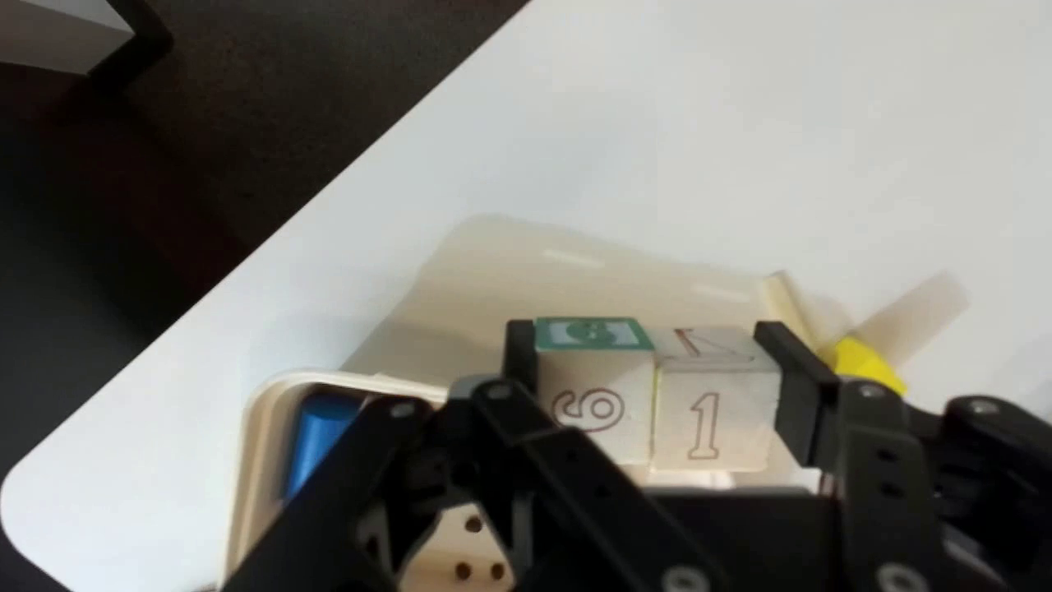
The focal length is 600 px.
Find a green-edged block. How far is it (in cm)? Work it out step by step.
Location: (564, 331)
Opposite edges: (535, 333), (645, 333)
Span in pixels = 645 - 535 = 110 px
True span ~ 2.8 cm
Distance = focal length * true span / span in pixels = 600 * 2.8 / 110 = 15.3 cm
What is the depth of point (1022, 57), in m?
0.30
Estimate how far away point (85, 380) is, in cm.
56.6
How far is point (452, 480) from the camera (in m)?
0.12
